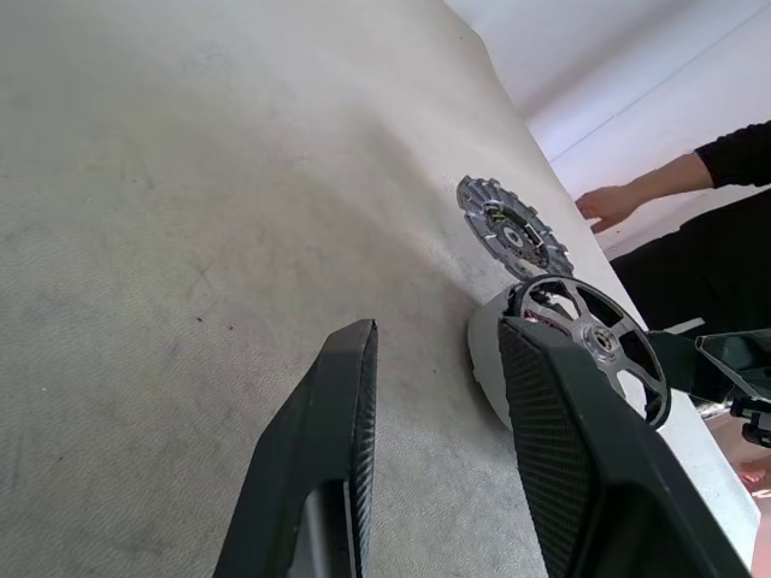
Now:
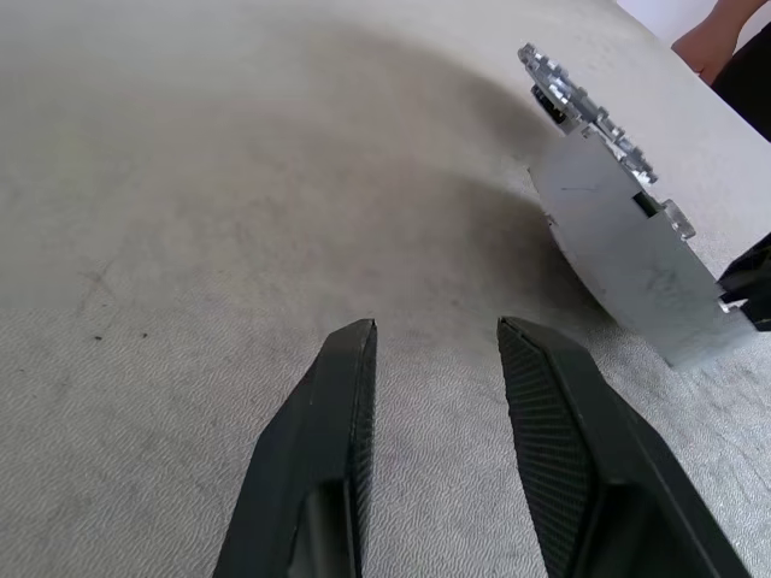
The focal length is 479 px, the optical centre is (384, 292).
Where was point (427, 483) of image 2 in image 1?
[407, 503]
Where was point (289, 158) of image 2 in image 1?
[335, 220]
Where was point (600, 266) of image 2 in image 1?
hidden
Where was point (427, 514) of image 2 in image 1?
[405, 526]
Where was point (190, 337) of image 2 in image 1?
[260, 340]
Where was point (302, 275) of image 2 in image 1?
[337, 316]
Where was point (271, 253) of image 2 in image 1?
[318, 292]
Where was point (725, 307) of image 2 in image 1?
hidden
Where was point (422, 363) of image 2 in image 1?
[410, 410]
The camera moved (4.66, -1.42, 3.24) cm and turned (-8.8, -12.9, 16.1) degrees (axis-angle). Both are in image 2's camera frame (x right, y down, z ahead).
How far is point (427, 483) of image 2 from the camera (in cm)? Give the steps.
In image 1: (407, 503)
Lens distortion: small
Without the rotation = (407, 503) rotated by (8.8, 12.9, -16.1) degrees = (561, 399)
Disparity in x = 561 - 427 = 134 px
Pixels from centre = 561 - 384 = 177 px
Depth = (focal length * move right - pixels from centre * move ahead) / disparity = (479 * 4.66 - 177 * 3.24) / 134 = (2232.14 - 573.48) / 134 = 1658.66 / 134 = 12.4 cm
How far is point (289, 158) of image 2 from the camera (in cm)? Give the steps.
In image 1: (335, 220)
Lens distortion: small
Without the rotation = (335, 220) rotated by (8.8, 12.9, -16.1) degrees = (413, 145)
Disparity in x = 413 - 289 = 124 px
Pixels from centre = 413 - 384 = 29 px
Depth = (focal length * move right - pixels from centre * move ahead) / disparity = (479 * 4.66 - 29 * 3.24) / 124 = (2232.14 - 93.96) / 124 = 2138.18 / 124 = 17.2 cm
